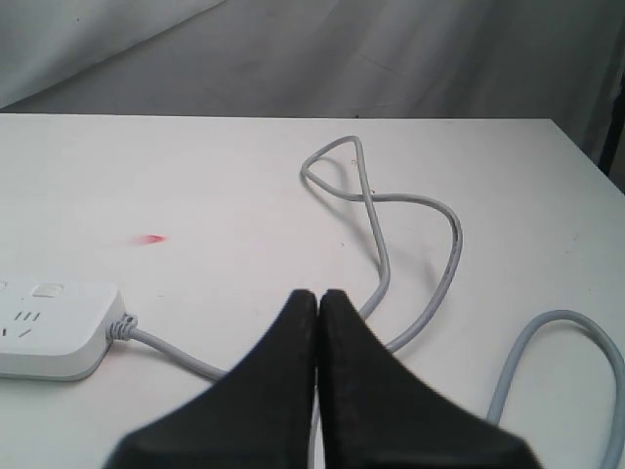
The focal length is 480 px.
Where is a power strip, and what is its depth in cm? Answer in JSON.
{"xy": [54, 326], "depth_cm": 31.5}
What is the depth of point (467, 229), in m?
0.46
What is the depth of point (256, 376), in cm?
7.6
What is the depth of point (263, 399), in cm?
6.8
